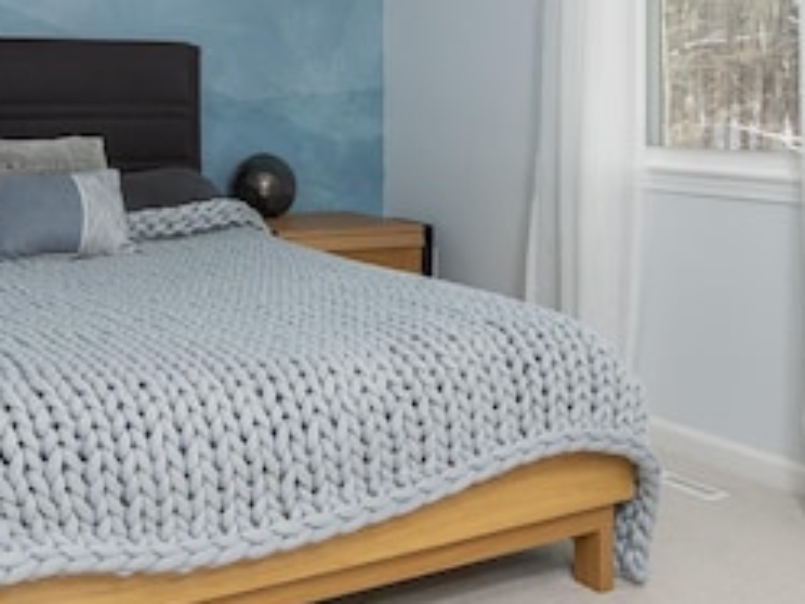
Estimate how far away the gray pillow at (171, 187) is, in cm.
448.4
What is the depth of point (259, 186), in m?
5.012
